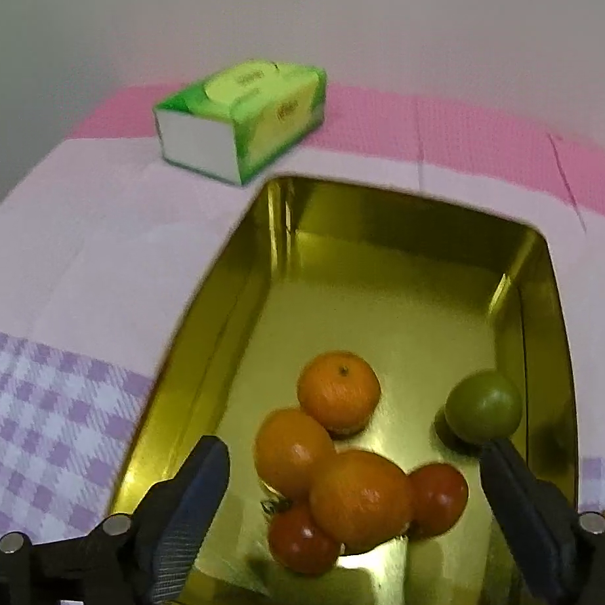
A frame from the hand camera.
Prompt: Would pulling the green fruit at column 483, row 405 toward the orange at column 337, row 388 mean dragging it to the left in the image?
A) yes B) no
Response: A

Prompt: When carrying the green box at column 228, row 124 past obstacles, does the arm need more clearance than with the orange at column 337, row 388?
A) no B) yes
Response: B

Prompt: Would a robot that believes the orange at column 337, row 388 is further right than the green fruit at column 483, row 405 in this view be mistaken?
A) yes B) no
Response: A

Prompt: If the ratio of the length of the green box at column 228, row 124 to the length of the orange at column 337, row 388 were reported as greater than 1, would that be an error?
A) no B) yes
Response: A

